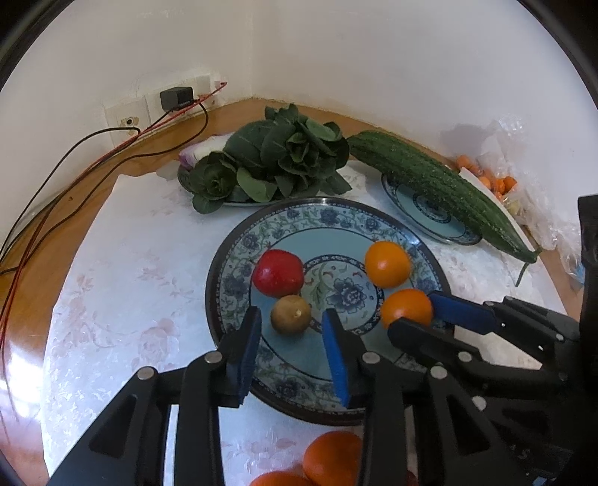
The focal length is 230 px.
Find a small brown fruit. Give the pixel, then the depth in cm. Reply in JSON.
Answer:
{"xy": [290, 314], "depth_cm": 12.2}

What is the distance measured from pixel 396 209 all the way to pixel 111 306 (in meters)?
0.288

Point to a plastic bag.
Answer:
(523,187)

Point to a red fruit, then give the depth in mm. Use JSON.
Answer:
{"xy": [279, 273], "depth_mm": 132}

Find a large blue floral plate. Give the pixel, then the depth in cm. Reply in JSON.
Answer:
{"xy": [239, 262], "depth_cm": 15.9}

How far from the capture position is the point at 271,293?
13.4 centimetres

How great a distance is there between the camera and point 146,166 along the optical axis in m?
0.273

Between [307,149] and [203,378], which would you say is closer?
[203,378]

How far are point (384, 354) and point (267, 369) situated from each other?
0.244ft

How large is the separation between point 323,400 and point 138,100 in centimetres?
52.1

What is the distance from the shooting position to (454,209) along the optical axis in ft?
0.645

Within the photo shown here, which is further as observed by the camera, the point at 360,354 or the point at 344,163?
the point at 344,163

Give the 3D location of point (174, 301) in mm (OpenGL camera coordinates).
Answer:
(-82, -33, -146)

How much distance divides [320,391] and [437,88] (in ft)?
1.797

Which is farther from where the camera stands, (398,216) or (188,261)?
(398,216)

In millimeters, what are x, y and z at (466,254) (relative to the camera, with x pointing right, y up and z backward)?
(195, 0, -197)

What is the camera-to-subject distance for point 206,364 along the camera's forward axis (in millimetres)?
73

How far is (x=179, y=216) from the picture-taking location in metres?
0.201

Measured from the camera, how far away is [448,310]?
4.84 inches

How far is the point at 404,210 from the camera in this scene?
0.218 metres

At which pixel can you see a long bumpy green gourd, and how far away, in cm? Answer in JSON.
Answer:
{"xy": [441, 187], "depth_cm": 19.8}

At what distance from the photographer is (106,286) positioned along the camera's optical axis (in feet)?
0.477
